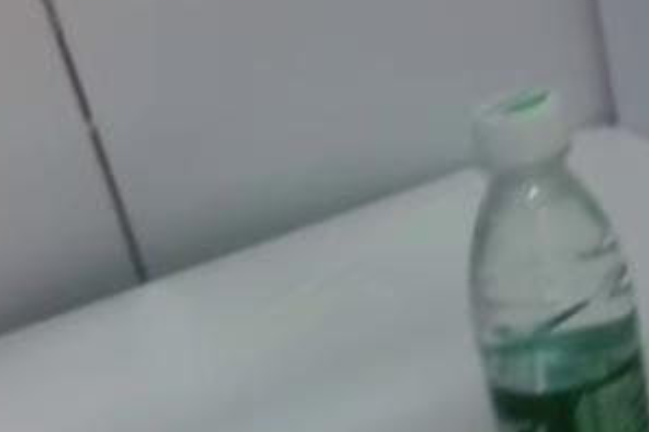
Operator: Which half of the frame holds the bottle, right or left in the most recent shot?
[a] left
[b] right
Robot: b
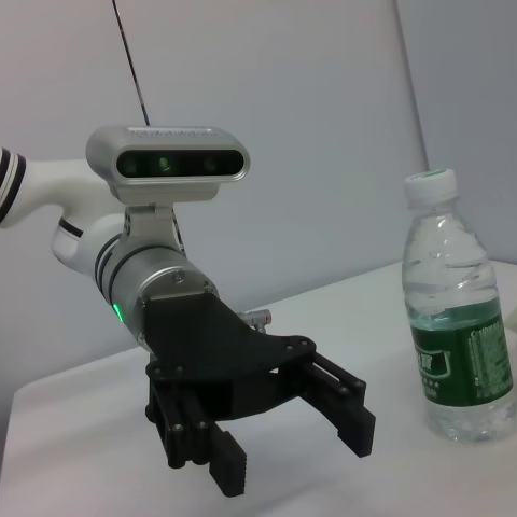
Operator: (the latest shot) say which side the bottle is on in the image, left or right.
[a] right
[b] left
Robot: a
